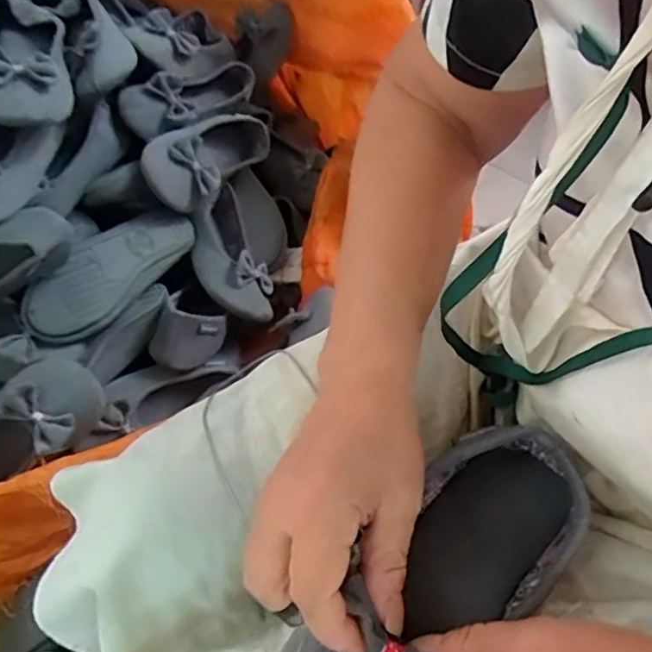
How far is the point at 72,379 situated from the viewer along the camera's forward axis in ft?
2.28

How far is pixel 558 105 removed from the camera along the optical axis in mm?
248

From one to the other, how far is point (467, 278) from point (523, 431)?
10.2cm

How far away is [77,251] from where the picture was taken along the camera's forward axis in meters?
0.77

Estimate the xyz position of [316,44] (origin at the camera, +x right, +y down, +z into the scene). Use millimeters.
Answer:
(-13, -441, 1000)

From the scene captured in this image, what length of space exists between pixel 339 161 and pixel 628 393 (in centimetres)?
81.2

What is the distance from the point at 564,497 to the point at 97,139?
0.74 metres

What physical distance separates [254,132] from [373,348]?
687 millimetres

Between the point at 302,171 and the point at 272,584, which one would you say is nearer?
the point at 272,584

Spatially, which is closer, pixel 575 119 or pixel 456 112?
pixel 575 119

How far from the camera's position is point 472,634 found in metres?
0.26

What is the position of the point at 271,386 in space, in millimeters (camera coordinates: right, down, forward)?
(-35, 40, 403)

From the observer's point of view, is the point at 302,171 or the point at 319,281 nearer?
the point at 319,281

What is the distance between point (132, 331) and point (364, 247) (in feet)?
1.74

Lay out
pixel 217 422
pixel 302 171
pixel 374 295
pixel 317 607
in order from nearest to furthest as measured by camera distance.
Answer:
pixel 317 607 → pixel 374 295 → pixel 217 422 → pixel 302 171

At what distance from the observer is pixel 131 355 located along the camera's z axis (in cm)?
81.7

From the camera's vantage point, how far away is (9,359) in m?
0.73

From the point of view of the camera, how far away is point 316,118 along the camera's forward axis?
44.87 inches

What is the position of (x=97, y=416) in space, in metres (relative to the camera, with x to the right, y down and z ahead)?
(-0.262, 0.106, 0.719)

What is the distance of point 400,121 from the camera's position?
1.184 feet

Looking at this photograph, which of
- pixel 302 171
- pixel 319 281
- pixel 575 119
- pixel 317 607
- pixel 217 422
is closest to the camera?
pixel 575 119

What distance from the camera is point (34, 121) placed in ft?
2.38

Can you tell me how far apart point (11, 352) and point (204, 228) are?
28.9 centimetres
